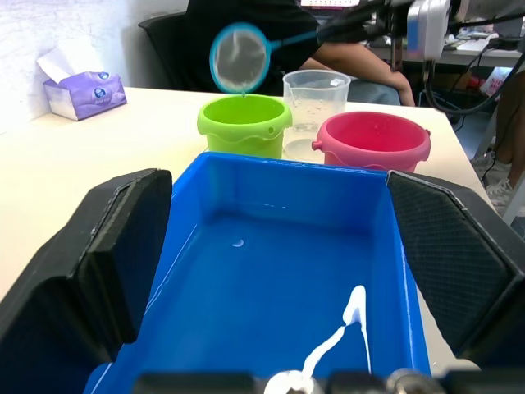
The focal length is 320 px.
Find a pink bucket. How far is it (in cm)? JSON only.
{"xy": [363, 139], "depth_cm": 39.1}
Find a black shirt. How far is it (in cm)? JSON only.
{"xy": [281, 20], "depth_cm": 88.0}
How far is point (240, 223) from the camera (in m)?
0.342
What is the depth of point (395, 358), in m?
0.174
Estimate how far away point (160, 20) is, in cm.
88.5
